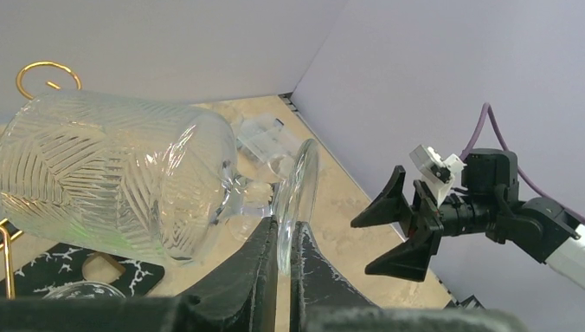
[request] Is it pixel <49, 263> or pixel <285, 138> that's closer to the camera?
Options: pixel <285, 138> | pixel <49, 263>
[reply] pixel <49, 263>
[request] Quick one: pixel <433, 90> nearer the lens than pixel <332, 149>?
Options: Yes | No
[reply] Yes
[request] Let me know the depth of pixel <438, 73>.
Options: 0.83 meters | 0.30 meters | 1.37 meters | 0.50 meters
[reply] 0.83 meters
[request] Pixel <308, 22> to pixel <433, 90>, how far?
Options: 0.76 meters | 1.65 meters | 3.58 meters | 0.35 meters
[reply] 0.35 meters
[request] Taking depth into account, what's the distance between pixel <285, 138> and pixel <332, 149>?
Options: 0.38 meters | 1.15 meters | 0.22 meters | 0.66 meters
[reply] 0.22 meters
